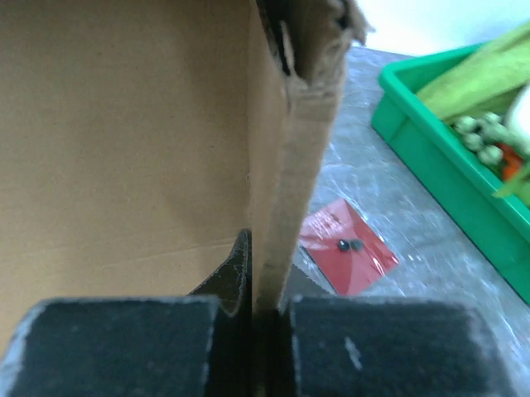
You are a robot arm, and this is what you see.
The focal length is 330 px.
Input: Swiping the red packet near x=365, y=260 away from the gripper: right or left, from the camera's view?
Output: right
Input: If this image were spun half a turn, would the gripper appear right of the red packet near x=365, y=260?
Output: yes
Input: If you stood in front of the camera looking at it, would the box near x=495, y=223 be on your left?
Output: yes
